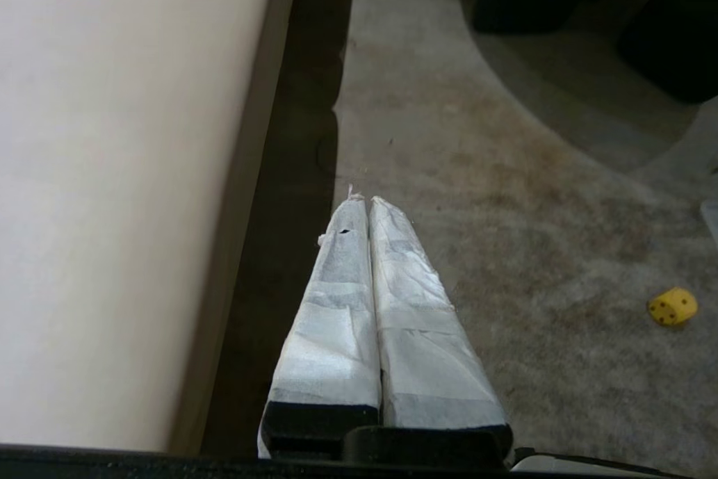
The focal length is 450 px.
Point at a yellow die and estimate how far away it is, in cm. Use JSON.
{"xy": [671, 306], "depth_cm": 75.4}
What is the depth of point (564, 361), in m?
0.739
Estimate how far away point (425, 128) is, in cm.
93.3
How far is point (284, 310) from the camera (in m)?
0.731
